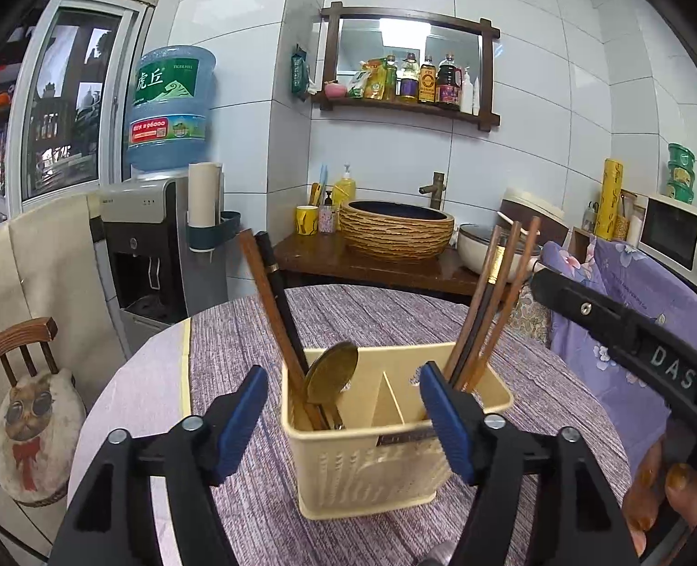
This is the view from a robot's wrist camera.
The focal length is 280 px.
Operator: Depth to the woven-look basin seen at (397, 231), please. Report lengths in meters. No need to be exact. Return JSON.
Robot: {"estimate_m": 0.75}
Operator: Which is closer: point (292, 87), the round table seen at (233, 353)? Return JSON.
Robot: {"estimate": "round table seen at (233, 353)"}
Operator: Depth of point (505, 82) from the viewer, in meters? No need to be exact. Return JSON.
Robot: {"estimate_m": 0.84}
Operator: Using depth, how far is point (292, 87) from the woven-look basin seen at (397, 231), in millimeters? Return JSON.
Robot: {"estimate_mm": 601}
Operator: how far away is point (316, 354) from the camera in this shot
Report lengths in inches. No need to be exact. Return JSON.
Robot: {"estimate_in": 7}
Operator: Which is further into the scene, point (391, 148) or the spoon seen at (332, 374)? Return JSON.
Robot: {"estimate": "point (391, 148)"}
